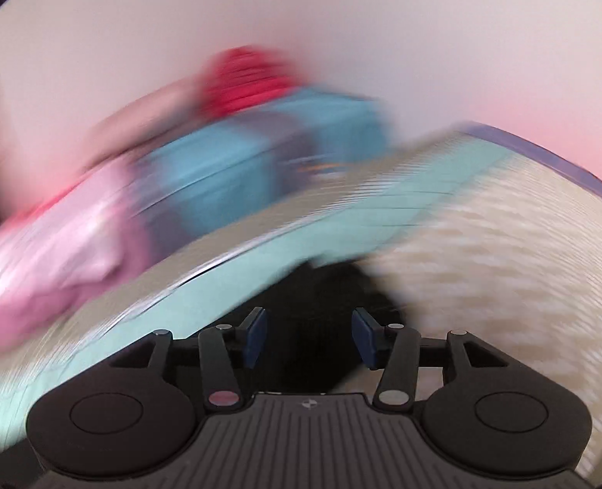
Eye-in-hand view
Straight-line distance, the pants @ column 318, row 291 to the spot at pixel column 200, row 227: 580 mm.
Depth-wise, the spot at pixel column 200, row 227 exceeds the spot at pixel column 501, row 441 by 712 mm.
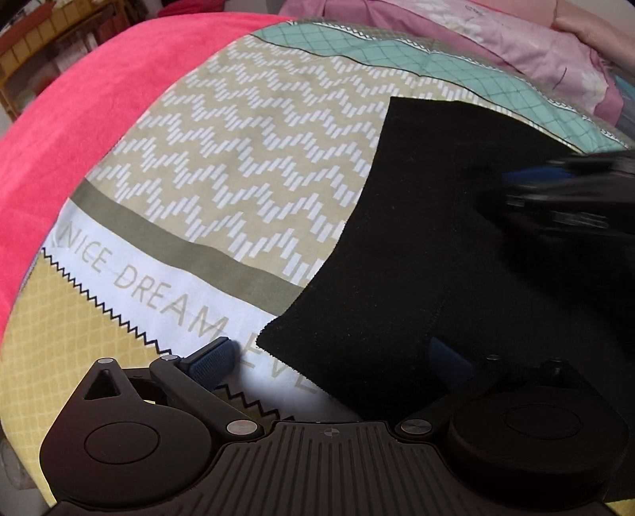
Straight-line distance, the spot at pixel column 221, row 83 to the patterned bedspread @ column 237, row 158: 115 mm.
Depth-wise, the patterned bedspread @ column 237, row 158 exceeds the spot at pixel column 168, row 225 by 30 mm.
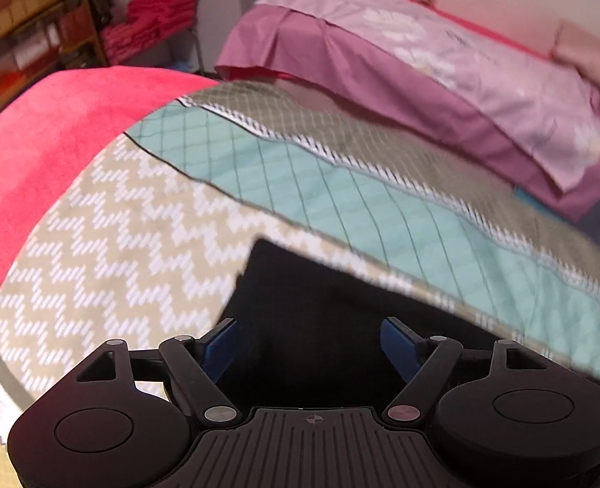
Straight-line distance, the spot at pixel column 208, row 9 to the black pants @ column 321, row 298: 1886 mm.
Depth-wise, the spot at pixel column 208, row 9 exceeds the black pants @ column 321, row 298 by 1141 mm.
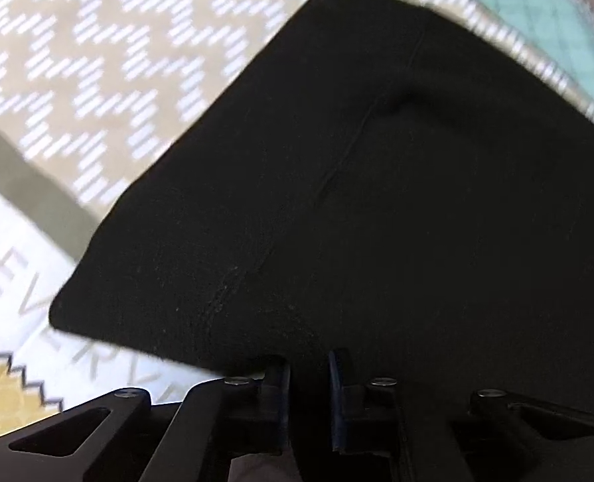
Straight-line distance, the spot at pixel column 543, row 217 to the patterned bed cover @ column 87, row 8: 281 mm.
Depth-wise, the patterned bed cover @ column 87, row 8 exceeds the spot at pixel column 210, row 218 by 33 mm.
